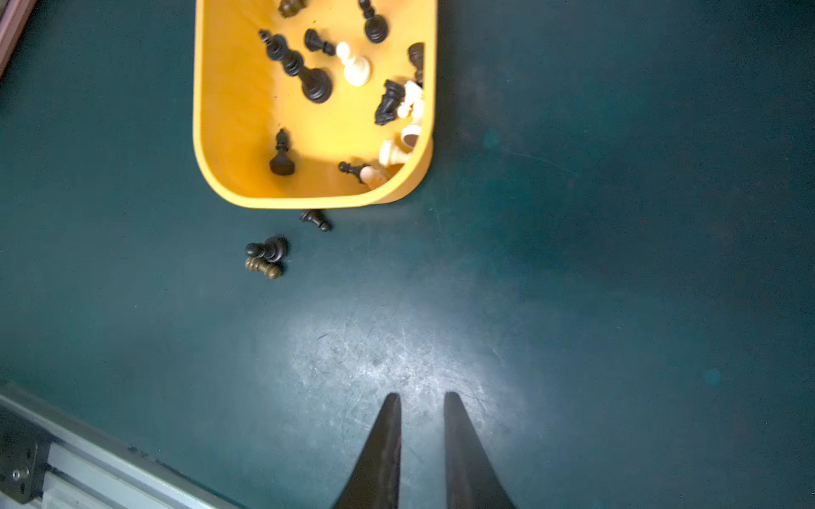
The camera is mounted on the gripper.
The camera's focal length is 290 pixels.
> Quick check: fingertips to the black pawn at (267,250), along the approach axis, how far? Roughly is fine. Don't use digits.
Sixteen centimetres
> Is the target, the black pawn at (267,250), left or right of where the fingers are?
Left
